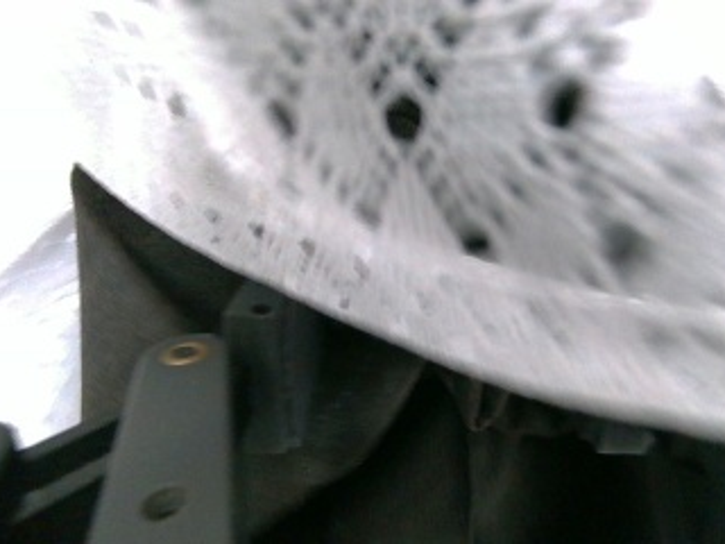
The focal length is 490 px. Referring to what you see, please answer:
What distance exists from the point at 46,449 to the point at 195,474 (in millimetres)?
32

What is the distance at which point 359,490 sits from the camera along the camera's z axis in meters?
0.121

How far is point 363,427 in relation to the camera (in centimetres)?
11.5

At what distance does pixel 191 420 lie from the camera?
0.221 feet

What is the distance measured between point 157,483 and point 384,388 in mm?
66

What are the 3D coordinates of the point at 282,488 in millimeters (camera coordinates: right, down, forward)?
(-18, 50, 113)

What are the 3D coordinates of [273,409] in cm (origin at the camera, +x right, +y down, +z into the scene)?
(-1.6, 2.5, 9.0)

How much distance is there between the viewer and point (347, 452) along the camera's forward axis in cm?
11.3

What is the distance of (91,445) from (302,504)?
0.054 metres

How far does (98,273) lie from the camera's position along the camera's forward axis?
131mm

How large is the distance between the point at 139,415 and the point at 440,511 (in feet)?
0.255

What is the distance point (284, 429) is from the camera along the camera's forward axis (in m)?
0.092

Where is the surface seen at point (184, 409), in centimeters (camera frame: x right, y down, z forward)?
(-2.4, 1.9, 6.9)

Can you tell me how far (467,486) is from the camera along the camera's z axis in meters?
0.118

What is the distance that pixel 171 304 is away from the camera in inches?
5.32

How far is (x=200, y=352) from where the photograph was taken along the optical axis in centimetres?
8.3
